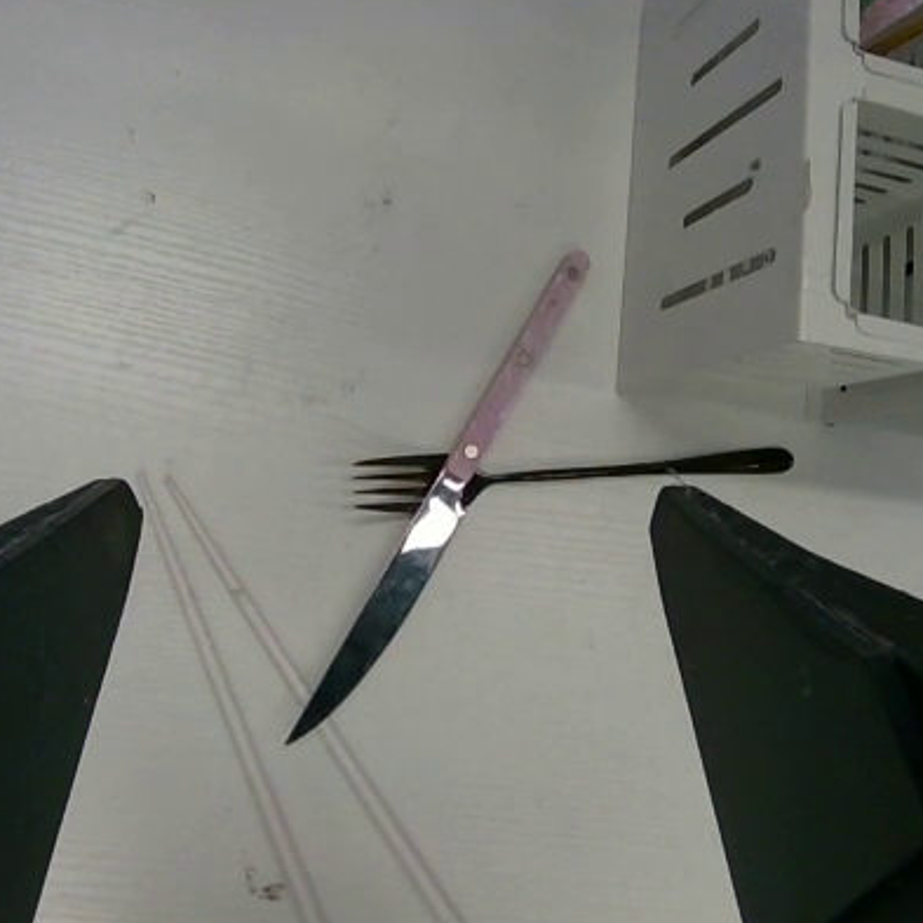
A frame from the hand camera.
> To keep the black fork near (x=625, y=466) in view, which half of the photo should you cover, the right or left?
Left.
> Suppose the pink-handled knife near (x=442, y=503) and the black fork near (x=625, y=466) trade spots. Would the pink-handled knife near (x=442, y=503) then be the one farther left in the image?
No.
